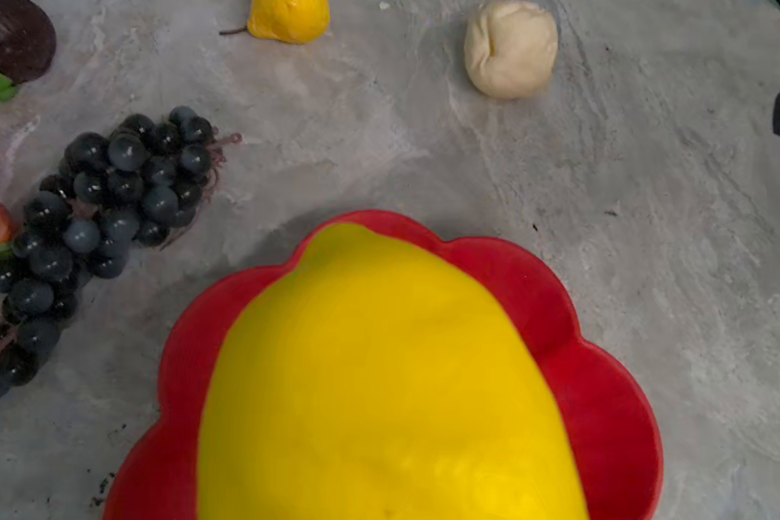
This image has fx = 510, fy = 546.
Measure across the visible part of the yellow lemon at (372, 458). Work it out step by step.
Actual size: about 5.2 cm
Edges: (198, 458), (572, 458)
Apparent size = 572 - 198 = 374 px
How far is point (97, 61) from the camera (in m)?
0.36
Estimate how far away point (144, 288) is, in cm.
30.0
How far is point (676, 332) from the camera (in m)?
0.33
